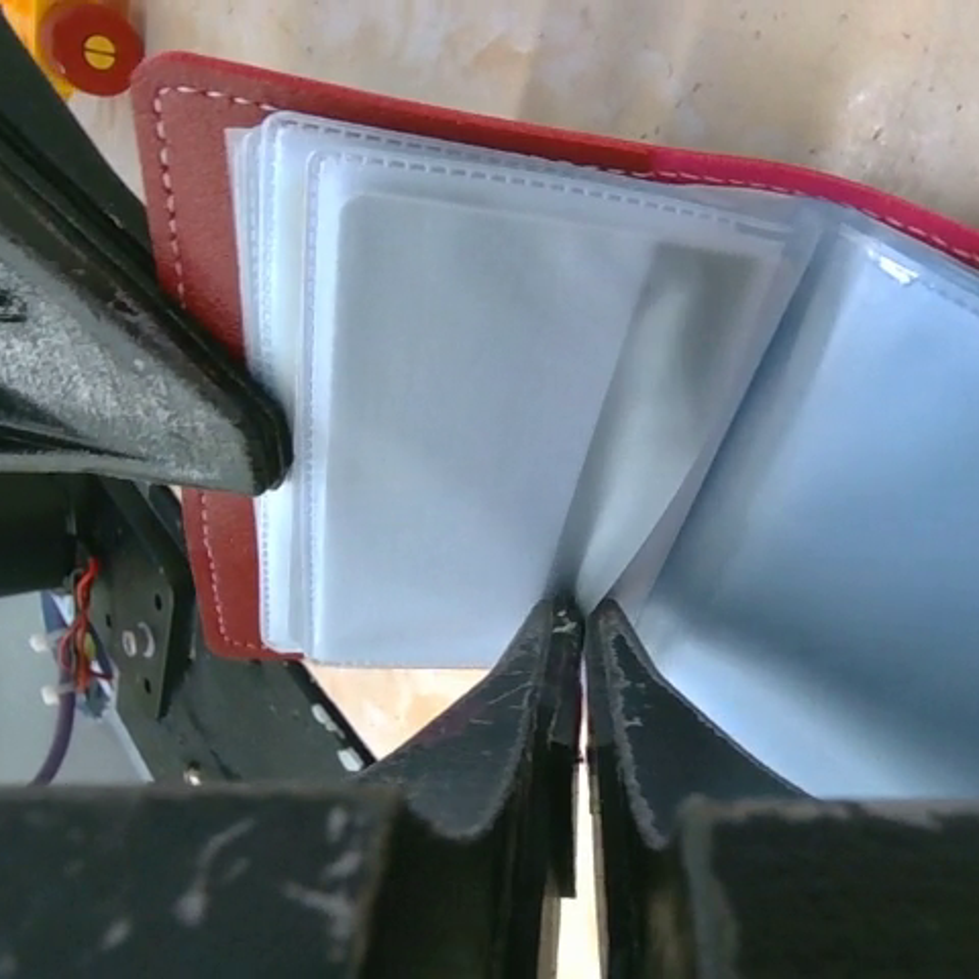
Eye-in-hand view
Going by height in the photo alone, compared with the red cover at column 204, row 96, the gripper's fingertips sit lower.
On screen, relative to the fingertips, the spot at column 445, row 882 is lower.
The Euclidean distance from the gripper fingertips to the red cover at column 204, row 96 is 9 cm.
